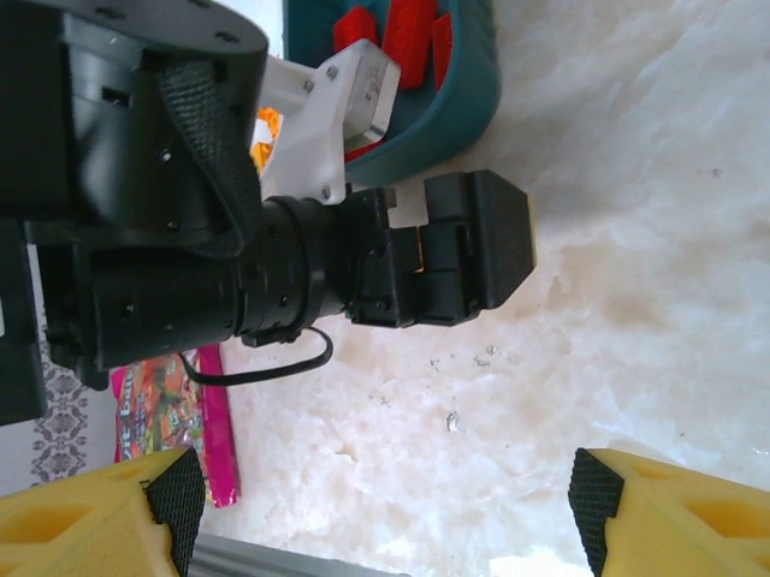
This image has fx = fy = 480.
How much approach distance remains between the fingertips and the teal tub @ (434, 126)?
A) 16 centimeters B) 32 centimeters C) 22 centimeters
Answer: C
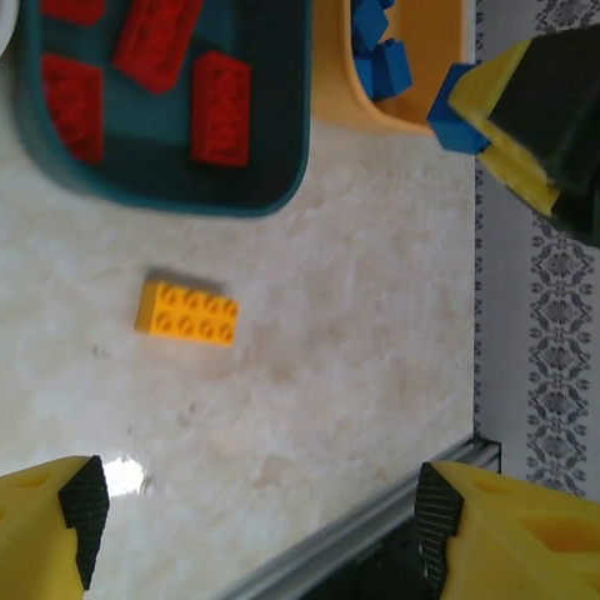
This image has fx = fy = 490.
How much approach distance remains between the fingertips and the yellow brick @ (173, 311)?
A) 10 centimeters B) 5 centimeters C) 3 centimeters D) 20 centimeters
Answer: D
